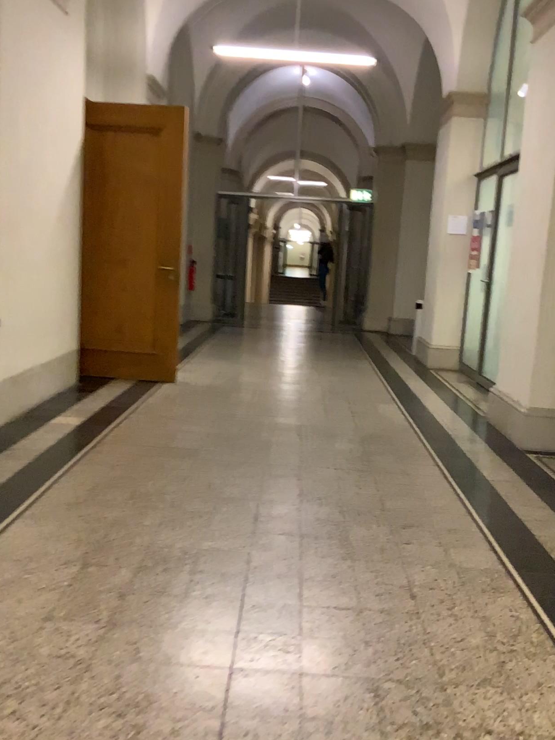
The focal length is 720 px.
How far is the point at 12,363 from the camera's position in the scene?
454 centimetres

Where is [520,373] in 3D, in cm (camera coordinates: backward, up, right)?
(-483, -2, 163)

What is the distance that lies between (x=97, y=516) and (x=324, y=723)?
5.10 ft

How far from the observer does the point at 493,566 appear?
2852 mm

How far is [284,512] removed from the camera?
3.30 meters

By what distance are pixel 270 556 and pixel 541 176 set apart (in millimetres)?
3267

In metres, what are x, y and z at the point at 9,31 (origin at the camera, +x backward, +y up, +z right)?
(-4.18, 2.00, -1.58)

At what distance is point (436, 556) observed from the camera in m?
2.92

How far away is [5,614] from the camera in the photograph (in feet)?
7.48

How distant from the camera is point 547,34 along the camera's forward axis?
4.60 meters

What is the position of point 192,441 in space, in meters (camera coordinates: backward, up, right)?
(-4.34, -0.43, -0.51)

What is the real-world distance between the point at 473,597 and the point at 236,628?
88 cm

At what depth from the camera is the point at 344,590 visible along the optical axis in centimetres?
258

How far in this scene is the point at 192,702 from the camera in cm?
191

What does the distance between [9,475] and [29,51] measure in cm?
264

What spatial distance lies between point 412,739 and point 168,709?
617 mm

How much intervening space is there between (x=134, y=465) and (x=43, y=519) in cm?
83

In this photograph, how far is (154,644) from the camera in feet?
7.08
